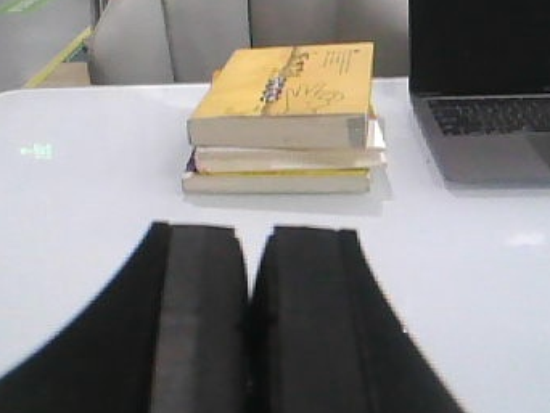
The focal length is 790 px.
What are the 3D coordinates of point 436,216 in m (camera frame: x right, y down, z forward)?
(0.121, 0.007, 0.603)

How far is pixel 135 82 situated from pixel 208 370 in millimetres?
1042

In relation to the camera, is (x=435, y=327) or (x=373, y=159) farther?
(x=373, y=159)

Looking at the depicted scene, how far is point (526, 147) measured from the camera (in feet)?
2.272

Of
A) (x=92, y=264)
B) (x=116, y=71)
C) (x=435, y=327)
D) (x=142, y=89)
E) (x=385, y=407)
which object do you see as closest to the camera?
(x=385, y=407)

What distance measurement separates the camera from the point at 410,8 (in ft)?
2.630

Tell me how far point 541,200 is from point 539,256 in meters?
0.089

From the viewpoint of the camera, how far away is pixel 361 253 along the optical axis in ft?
0.355

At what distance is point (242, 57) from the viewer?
0.794 metres

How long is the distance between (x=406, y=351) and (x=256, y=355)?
0.017 metres

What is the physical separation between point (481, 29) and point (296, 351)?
2.541 ft

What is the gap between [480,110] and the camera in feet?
2.557

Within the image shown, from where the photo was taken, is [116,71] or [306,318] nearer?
[306,318]

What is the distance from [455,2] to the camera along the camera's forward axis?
0.798 metres

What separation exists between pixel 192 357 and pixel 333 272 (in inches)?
0.92

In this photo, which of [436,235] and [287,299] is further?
[436,235]

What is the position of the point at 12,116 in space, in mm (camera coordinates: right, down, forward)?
(-283, -96, 838)

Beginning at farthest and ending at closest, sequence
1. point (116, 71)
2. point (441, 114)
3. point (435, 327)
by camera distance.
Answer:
point (116, 71) > point (441, 114) > point (435, 327)

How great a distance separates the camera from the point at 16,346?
0.474 m

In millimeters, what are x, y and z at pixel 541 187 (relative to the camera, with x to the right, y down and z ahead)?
(212, -16, 641)

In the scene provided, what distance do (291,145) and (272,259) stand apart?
1.745 feet

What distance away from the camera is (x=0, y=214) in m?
0.629

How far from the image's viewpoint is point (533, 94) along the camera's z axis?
81.9 cm
